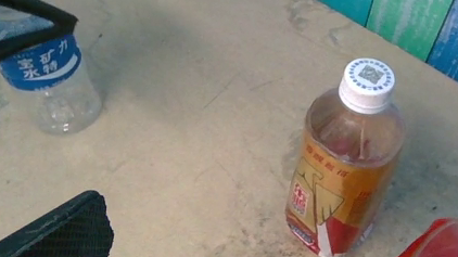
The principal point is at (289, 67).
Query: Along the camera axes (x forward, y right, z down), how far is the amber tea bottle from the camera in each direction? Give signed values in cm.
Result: (25.4, 3.8, 4.3)
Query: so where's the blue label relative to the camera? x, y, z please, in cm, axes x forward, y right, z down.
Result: (34.5, -20.2, 0.0)
